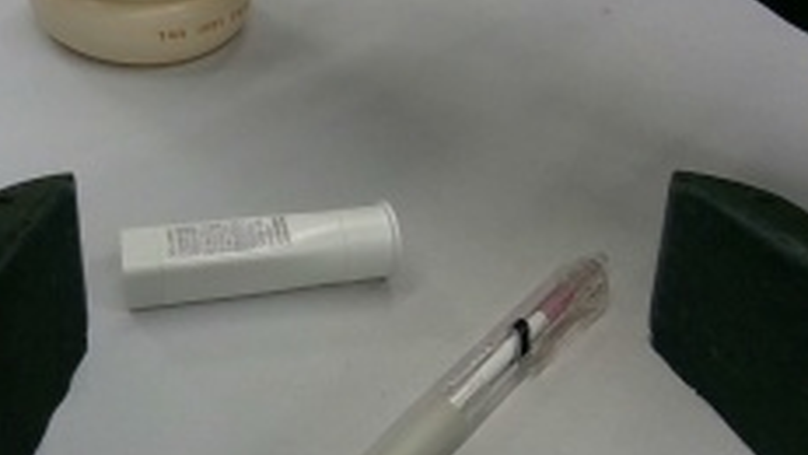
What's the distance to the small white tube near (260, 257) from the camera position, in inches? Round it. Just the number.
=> 9
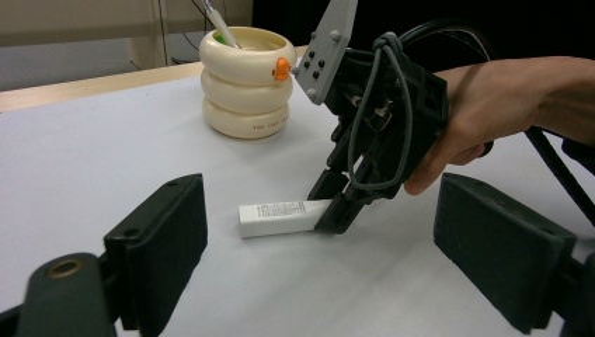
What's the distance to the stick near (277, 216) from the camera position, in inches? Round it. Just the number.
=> 9
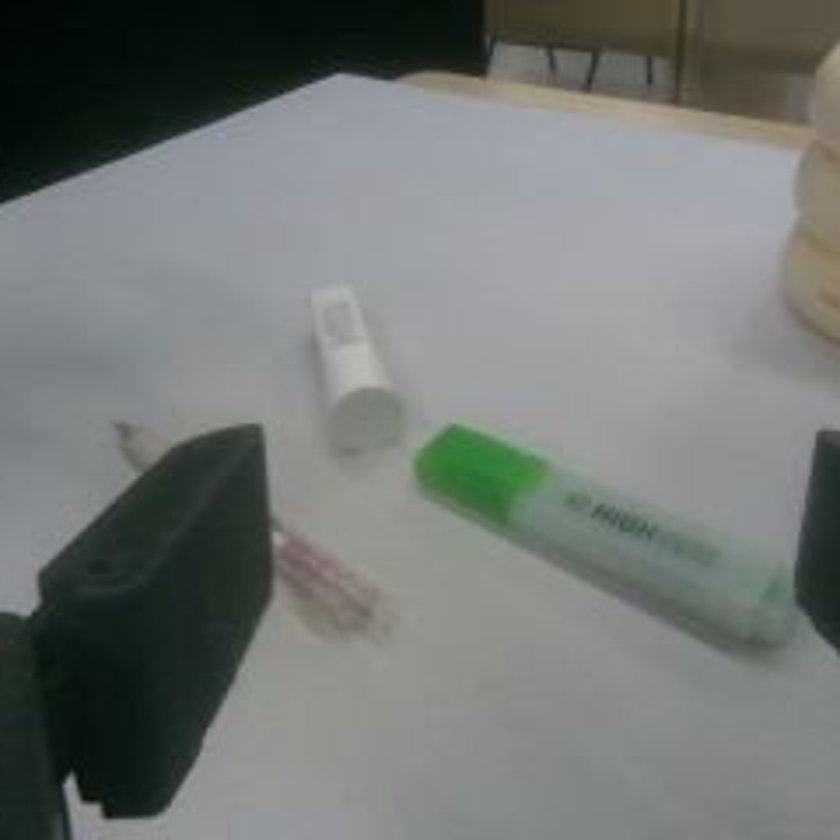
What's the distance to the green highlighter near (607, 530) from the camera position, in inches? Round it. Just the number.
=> 8
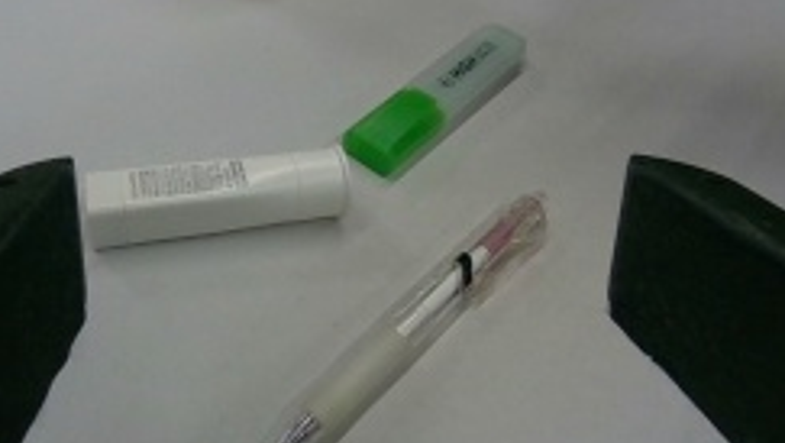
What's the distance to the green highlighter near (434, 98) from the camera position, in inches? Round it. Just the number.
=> 12
